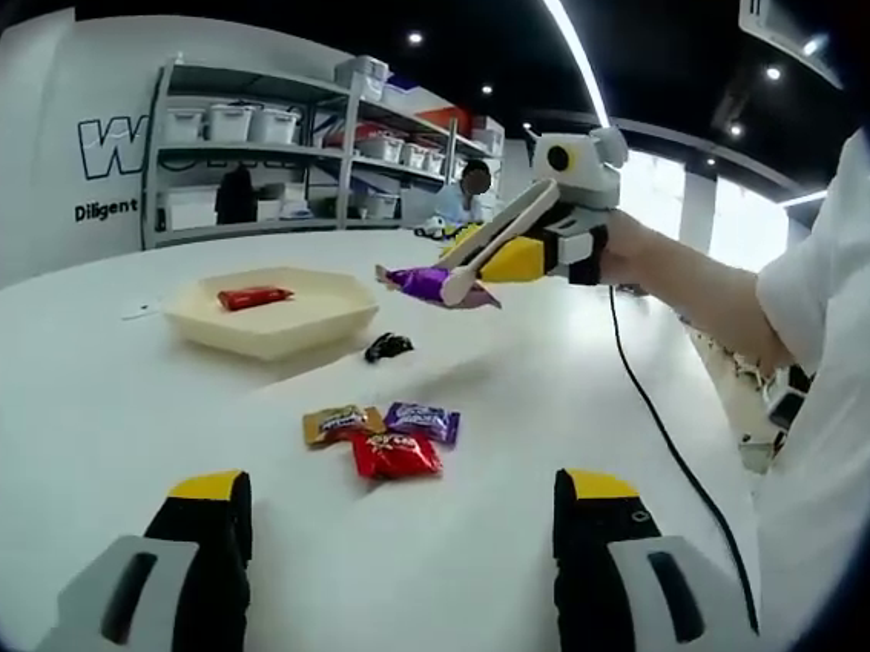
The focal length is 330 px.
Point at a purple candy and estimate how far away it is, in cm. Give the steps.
Position in the image: (410, 418)
Edge pixels: (387, 415), (458, 429)
Apparent size = √((458 - 387)² + (429 - 415)²) = 72 px
True size ≈ 4.3 cm
Depth = focal length × true size / apparent size = 330 × 4.3 / 72 = 19.7 cm
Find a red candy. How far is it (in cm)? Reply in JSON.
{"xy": [388, 454], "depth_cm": 15.0}
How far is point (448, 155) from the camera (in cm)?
337.4
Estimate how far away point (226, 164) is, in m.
2.175
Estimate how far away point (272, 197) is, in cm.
240.7
